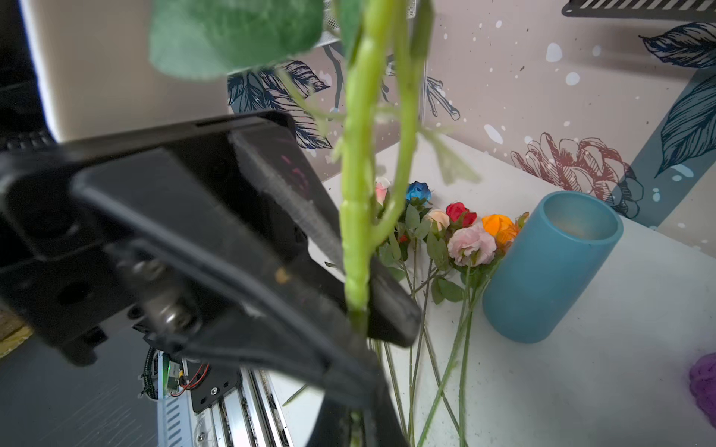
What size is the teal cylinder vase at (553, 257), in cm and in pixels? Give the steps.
True span ≈ 21.8 cm
Opposite edges: (500, 333), (595, 198)
Apparent span = sqrt((595 - 500)^2 + (333 - 198)^2) = 165 px
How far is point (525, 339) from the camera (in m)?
0.366
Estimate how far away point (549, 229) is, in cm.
25.6
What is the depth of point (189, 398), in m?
0.388
